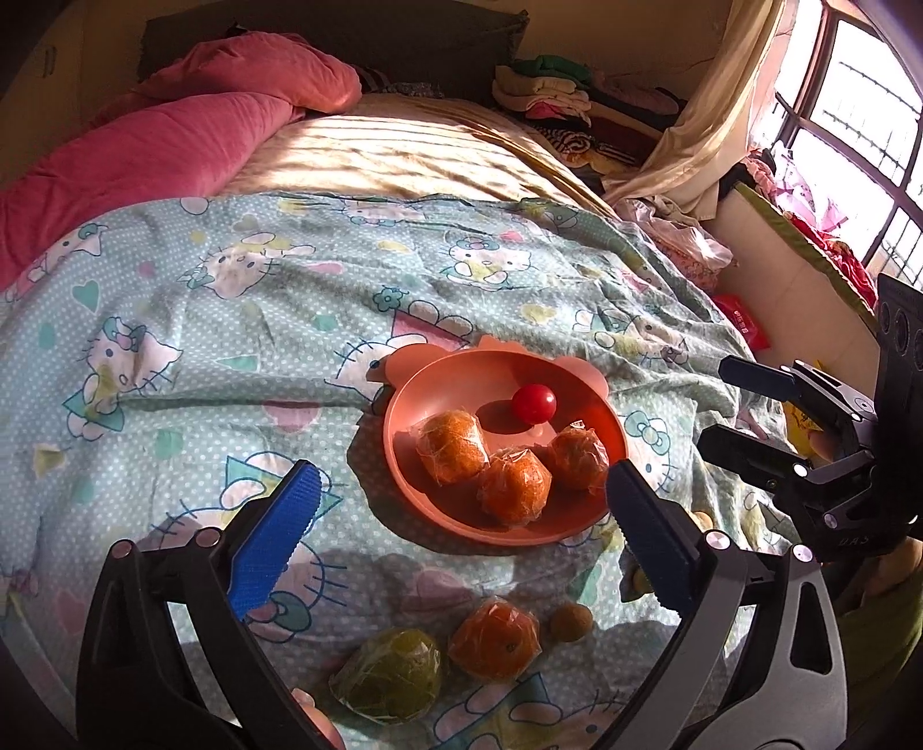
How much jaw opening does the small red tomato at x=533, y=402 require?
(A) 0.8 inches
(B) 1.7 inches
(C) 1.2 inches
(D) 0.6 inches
C
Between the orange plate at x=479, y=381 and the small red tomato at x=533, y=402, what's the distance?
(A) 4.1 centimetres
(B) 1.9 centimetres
A
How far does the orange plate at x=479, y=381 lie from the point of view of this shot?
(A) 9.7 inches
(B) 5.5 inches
A
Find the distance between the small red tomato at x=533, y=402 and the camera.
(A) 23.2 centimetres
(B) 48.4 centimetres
A
